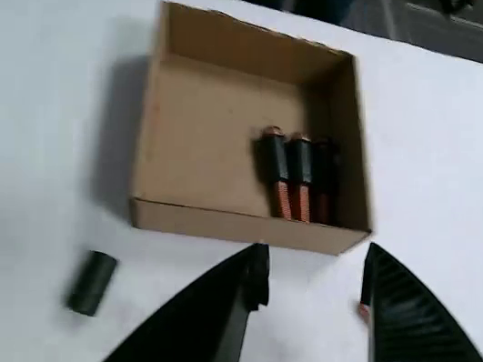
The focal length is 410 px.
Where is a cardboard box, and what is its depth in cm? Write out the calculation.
Pixel: (229, 77)
Edge pixels: (247, 241), (275, 33)
Apparent size = √((275 - 247)² + (241 - 33)²) = 210 px
Real size ≈ 16.6 cm
Distance from the camera = focal length × real size / apparent size = 410 × 16.6 / 210 = 32.4 cm
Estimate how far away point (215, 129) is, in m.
0.33
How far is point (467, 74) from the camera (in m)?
0.47
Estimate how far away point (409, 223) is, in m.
0.35
